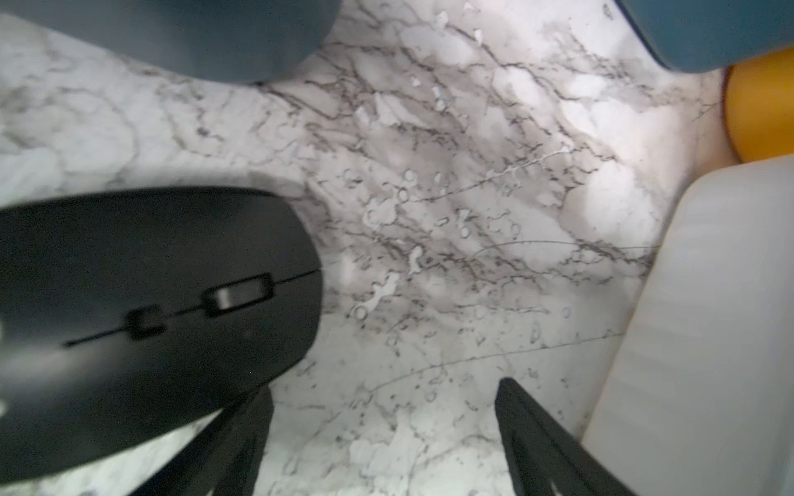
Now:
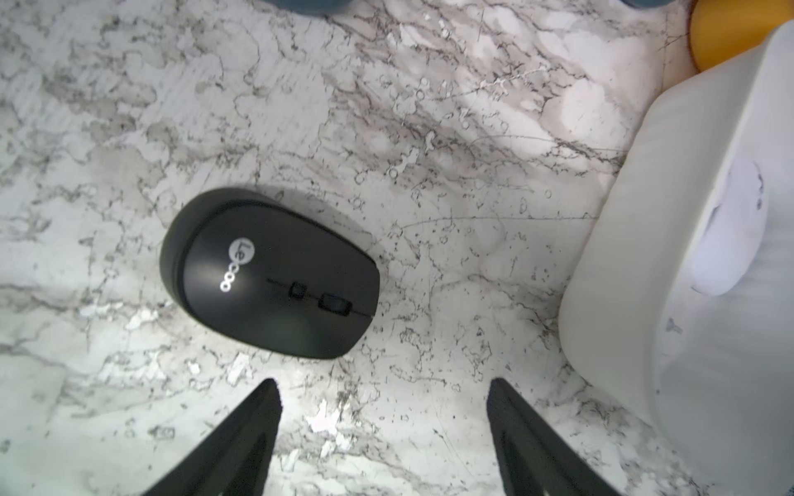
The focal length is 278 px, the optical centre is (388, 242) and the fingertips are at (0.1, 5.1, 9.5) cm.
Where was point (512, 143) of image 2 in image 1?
[525, 251]
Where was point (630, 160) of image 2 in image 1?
[664, 266]
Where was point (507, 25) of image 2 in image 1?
[523, 92]
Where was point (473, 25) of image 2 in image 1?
[479, 94]
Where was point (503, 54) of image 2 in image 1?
[517, 132]
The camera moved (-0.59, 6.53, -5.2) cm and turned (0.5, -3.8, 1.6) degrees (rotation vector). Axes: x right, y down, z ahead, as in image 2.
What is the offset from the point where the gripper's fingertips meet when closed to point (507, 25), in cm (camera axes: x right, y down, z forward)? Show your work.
In image 1: (523, 92)
Lens distortion: small, but non-square pixels can throw off triangulation
Depth by eye ≈ 18.4 cm
Right of the camera ≈ 7.9 cm
Down from the camera ≈ -13.5 cm
From the fingertips = (right, down, depth) − fingertips = (7.9, -13.5, 18.4) − (0.1, 5.1, 9.5) = (7.8, -18.6, 8.9) cm
Between the fingers? no
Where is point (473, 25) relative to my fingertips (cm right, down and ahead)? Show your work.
In image 1: (479, 94)
Lens distortion: small, but non-square pixels can throw off triangulation
Depth by eye ≈ 17.7 cm
Right of the camera ≈ 5.4 cm
Down from the camera ≈ -12.9 cm
From the fingertips = (right, down, depth) − fingertips = (5.4, -12.9, 17.7) − (0.1, 5.1, 9.5) = (5.3, -18.0, 8.2) cm
Between the fingers? no
